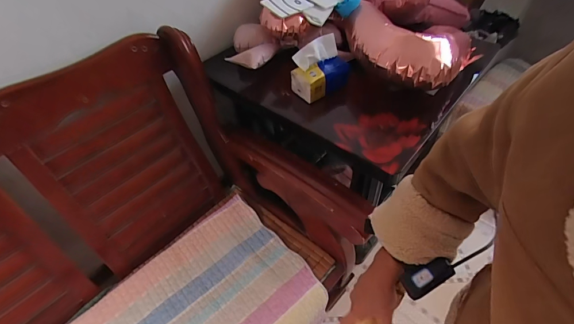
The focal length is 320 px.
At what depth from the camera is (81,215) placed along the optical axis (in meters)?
0.917

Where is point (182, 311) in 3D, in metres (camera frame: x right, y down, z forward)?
(-0.298, 0.427, 0.930)

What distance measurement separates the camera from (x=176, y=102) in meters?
1.054

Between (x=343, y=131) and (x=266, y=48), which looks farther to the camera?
(x=266, y=48)

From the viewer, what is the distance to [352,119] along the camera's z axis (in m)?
1.126

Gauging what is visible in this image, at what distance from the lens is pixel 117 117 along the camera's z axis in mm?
915

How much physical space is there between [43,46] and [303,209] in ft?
2.475

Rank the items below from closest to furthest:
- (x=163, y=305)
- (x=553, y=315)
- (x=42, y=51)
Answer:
(x=553, y=315) < (x=42, y=51) < (x=163, y=305)

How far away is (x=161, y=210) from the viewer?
105.4 cm

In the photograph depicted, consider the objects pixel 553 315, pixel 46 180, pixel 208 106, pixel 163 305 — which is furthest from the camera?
pixel 208 106

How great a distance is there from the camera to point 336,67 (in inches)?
37.85

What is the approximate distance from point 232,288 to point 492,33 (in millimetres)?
1535

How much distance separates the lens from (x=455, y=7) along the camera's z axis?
1428mm

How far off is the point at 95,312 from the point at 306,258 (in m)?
0.627

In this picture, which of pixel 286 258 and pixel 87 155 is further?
pixel 286 258

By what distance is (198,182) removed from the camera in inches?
43.58

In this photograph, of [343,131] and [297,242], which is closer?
[343,131]

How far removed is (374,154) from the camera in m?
0.807

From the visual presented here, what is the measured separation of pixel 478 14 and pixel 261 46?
4.183ft

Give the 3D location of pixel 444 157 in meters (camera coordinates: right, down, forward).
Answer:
(0.197, -0.006, 0.399)

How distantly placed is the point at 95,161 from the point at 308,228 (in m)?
0.641

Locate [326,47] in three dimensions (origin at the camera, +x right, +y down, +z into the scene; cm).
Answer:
(11.9, -34.2, 96.2)

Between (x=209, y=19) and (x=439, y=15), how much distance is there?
98.3 centimetres
